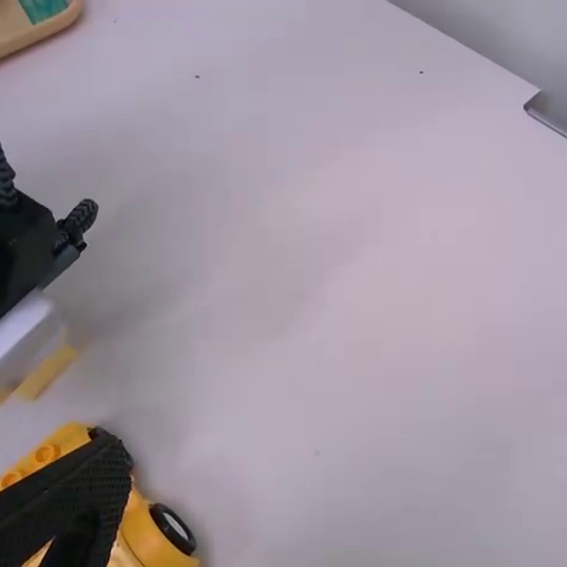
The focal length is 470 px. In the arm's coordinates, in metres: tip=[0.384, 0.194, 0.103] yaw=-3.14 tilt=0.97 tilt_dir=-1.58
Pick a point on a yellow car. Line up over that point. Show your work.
Yellow car: at (152, 536)
Spot straight below the gripper: (345, 510)
Offset right in the picture ≈ -0.077 m
Offset up in the picture ≈ -0.012 m
Picture right, in the arm's axes = (cos(yaw), sin(yaw)) = (cos(-3.14), sin(-3.14)) = (-1.000, -0.002)
Picture up, in the arm's axes = (-sin(yaw), cos(yaw)) = (0.002, -1.000)
Move = offset right · picture right + offset up · picture up = -0.077 · (-1.000, -0.002) + (-0.012) · (0.002, -1.000) = (0.077, 0.012) m
Target = tip + move = (0.384, 0.194) + (0.077, 0.012) = (0.461, 0.206) m
Distance to move = √(0.077² + 0.012²) = 0.078 m
Lined up to begin with (within 0.02 m)? 0.078 ≥ 0.02, so no
